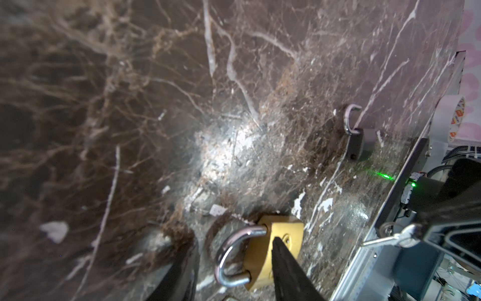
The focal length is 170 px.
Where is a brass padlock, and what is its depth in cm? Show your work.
Location: (274, 226)
Endpoints: (225, 286), (293, 216)
Size in pixels = sqrt((293 - 225)^2 + (286 - 216)^2) = 98 px
Real size ≈ 6.4 cm
Distance = focal length * real size / size in pixels = 170 * 6.4 / 98 = 11.1 cm
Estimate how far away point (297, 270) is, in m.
0.07
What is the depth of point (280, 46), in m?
0.10
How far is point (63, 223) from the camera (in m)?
0.06
